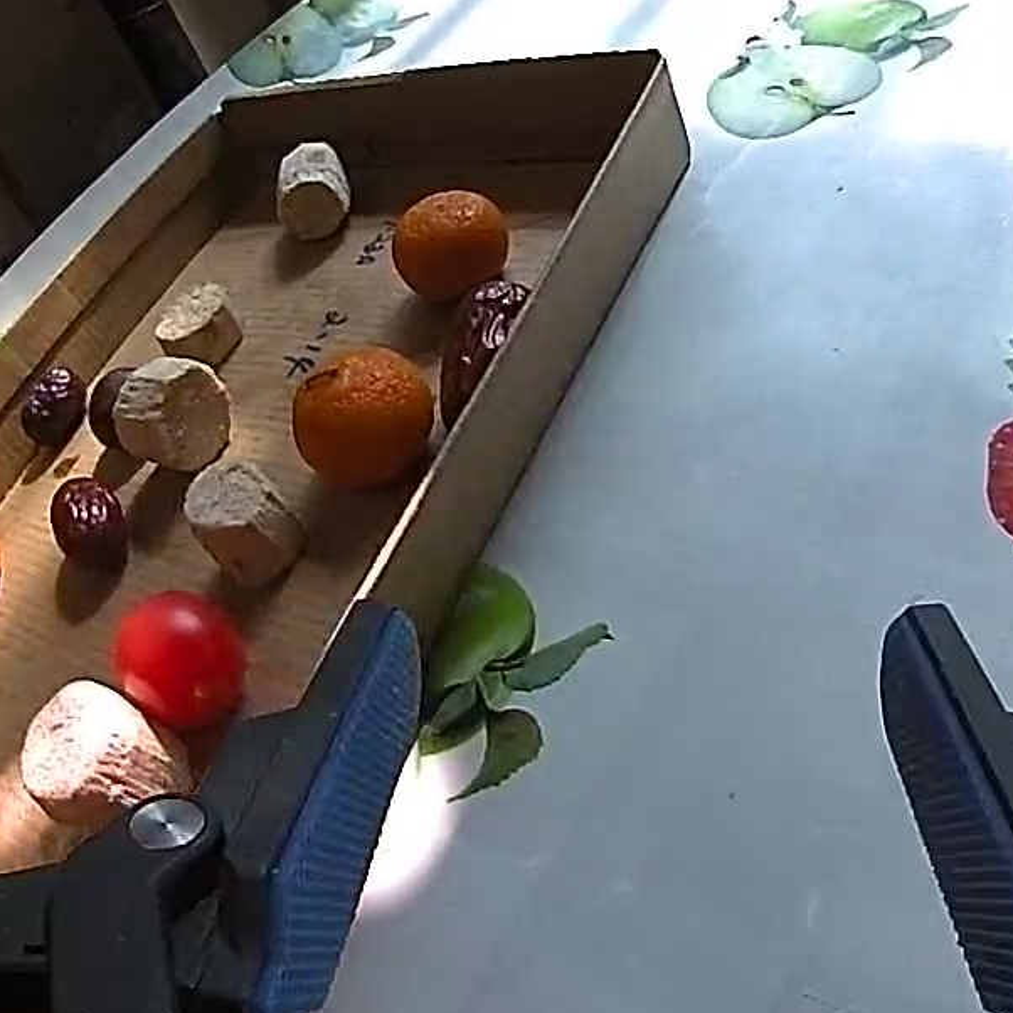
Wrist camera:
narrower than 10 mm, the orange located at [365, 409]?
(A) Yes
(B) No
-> B
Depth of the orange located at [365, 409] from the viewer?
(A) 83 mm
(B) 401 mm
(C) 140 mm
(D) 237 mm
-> D
